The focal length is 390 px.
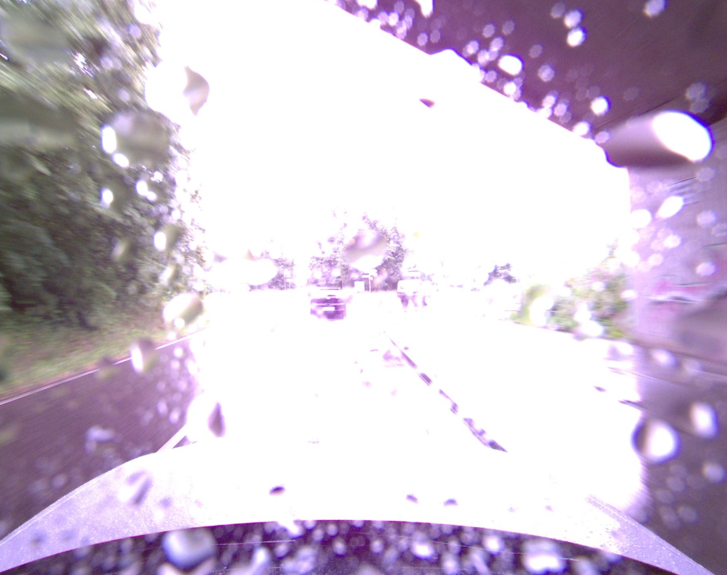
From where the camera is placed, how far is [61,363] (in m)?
7.26

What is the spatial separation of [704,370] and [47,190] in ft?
41.4

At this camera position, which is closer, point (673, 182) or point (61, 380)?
point (61, 380)

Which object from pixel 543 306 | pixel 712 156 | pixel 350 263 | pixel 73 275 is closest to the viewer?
pixel 712 156

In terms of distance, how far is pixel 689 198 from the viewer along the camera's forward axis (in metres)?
7.41

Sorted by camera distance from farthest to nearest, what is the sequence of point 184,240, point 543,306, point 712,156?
point 184,240
point 543,306
point 712,156

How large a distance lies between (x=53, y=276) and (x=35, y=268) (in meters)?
1.62

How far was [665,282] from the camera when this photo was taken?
7966 millimetres

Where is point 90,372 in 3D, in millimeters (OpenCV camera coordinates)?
(-5444, 1649, 7047)

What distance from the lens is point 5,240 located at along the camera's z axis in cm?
766

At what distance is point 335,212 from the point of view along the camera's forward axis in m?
51.7

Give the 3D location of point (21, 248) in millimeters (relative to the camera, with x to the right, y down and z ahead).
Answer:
(-7735, -859, 7810)

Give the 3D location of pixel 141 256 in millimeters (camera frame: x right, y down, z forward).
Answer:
(-6219, -850, 10013)

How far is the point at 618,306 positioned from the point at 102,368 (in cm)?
1262

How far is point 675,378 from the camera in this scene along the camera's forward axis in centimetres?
580

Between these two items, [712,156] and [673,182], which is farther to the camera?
[673,182]

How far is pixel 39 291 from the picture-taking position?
9131 mm

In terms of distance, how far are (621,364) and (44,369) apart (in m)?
10.4

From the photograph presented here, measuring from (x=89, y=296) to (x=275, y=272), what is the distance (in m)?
53.9

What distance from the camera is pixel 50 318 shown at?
9.86 meters

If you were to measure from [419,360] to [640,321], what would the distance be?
15.2 ft

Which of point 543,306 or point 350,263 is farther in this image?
point 350,263

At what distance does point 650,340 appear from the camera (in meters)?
8.39
